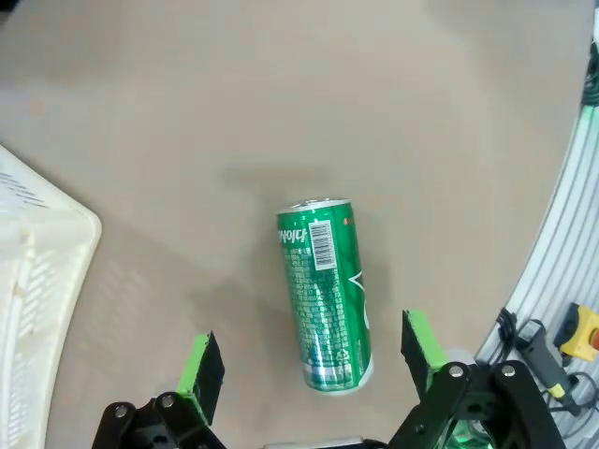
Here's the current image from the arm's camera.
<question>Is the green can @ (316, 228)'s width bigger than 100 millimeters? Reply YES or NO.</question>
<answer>NO</answer>
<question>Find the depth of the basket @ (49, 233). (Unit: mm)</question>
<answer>Roughly 169 millimeters from the viewpoint.</answer>
